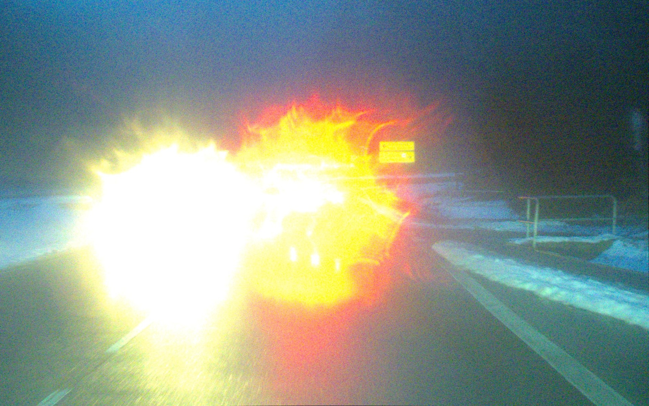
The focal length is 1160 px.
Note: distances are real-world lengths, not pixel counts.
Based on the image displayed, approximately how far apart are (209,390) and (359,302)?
6.15 meters

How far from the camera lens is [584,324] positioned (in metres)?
12.7

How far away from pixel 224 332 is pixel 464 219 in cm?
2645

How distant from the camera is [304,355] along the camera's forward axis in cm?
1021

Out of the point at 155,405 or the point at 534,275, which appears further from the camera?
the point at 534,275

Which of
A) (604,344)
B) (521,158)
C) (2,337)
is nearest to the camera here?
(604,344)

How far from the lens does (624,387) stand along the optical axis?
8861mm

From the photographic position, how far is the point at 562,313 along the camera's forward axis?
1377 cm

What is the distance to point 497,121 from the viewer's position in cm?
3670

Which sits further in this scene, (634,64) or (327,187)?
(327,187)

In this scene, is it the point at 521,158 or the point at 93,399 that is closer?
the point at 93,399

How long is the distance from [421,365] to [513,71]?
86.5ft

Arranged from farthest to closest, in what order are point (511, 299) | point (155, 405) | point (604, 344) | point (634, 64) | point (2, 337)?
point (634, 64), point (511, 299), point (2, 337), point (604, 344), point (155, 405)

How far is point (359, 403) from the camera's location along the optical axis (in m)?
8.12

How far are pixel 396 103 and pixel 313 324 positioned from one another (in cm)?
6064

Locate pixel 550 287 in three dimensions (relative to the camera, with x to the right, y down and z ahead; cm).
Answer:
(307, 119, 1562)

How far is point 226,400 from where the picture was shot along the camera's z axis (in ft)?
27.0

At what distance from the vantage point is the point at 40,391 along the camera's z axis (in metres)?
8.65

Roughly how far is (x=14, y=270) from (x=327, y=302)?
948 centimetres

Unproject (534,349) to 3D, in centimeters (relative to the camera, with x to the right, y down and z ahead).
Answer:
(199, 141, 1088)

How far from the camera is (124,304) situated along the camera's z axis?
589 inches

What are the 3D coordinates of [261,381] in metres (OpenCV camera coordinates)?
(-0.48, 1.42, 9.05)

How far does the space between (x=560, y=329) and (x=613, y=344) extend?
3.55 ft
